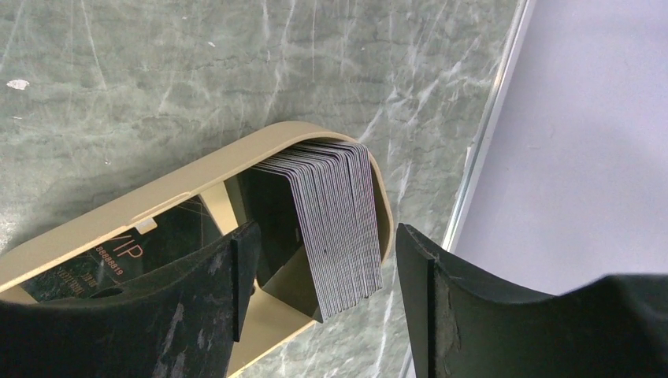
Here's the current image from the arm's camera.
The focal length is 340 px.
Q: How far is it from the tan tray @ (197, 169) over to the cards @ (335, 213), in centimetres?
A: The distance is about 6.7 cm.
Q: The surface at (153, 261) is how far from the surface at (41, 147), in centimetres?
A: Roughly 6.9 cm in a straight line.
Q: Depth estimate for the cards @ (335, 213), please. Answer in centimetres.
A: Somewhere near 15.9 cm.
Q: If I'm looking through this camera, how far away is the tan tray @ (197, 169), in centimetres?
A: It's 15.8 cm away.
